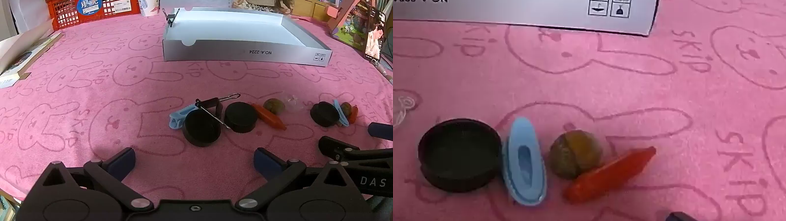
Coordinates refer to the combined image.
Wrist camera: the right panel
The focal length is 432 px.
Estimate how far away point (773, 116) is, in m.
0.22
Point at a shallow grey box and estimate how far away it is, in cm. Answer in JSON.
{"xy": [448, 2], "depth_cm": 26.8}
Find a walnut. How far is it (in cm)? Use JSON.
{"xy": [575, 154], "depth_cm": 17.2}
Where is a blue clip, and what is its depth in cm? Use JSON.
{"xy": [525, 169], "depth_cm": 17.1}
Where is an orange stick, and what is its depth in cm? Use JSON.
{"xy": [610, 183], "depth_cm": 16.9}
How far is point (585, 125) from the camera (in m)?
0.21
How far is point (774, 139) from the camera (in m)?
0.20
